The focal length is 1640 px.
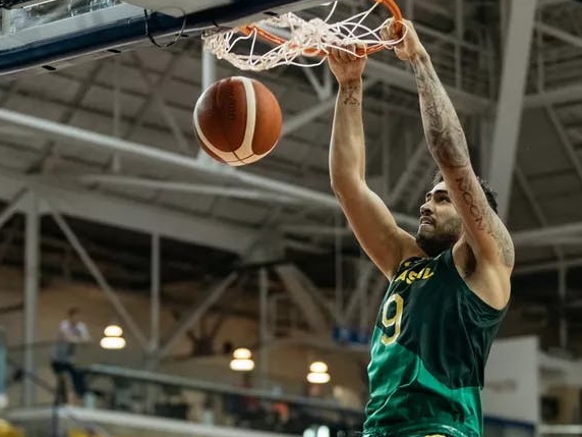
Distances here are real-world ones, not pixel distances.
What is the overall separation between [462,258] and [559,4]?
19.7 m

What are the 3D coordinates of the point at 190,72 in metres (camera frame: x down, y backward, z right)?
(-2.06, -23.40, -1.42)

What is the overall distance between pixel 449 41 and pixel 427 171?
2.24 m

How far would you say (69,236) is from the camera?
2450 centimetres

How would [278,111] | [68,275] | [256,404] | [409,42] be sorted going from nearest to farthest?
1. [409,42]
2. [278,111]
3. [256,404]
4. [68,275]

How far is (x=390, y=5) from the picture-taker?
16.5ft

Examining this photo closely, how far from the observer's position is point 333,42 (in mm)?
5231

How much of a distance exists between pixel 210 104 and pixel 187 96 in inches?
713

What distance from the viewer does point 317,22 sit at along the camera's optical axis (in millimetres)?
5424

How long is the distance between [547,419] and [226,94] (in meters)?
22.8

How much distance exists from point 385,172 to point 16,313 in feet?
22.5

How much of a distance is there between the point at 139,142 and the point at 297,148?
2.66m

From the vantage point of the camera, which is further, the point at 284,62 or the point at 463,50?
the point at 463,50

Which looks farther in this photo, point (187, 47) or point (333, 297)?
point (333, 297)

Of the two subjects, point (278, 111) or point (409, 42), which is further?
point (278, 111)

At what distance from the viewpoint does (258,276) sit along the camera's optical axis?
2830cm

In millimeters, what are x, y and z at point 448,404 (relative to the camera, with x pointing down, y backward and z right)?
(512, -4484, 432)

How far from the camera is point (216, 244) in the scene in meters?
26.9

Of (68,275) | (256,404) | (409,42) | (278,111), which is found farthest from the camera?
(68,275)

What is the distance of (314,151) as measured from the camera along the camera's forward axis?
2567 cm

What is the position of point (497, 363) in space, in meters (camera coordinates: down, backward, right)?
(2.37, -26.71, 3.37)

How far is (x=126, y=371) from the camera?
20.7 meters

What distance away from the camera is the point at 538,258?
29.3m
